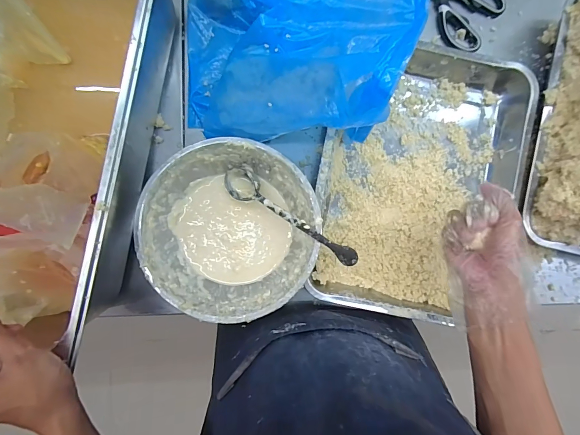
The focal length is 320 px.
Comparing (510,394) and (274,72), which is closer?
(510,394)

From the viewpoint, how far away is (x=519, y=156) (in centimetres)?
46.5

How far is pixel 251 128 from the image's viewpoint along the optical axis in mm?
453

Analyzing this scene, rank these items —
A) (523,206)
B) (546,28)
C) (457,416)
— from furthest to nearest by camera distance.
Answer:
(546,28) → (523,206) → (457,416)

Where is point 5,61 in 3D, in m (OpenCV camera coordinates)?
(-0.364, -0.200, 0.412)

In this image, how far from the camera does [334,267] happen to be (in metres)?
0.478

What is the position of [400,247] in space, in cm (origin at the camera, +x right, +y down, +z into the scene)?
(16.4, 4.5, 48.0)

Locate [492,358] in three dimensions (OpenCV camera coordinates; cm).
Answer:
(21.7, 15.1, 34.5)

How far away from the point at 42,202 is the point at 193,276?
0.222 m

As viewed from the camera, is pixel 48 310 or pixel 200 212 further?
pixel 200 212

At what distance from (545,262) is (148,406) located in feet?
2.103

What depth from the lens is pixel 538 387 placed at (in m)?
0.324

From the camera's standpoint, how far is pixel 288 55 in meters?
0.425

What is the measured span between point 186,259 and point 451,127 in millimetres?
448

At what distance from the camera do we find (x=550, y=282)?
504 millimetres

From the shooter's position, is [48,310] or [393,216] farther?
[393,216]

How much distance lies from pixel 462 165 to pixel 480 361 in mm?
286

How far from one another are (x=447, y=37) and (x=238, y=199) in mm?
413

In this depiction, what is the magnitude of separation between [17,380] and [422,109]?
0.584 metres

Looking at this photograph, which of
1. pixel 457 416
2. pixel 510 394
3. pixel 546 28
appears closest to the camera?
pixel 457 416

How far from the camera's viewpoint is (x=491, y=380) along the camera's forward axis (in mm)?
342

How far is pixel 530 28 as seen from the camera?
1.701 ft

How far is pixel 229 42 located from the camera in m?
0.474
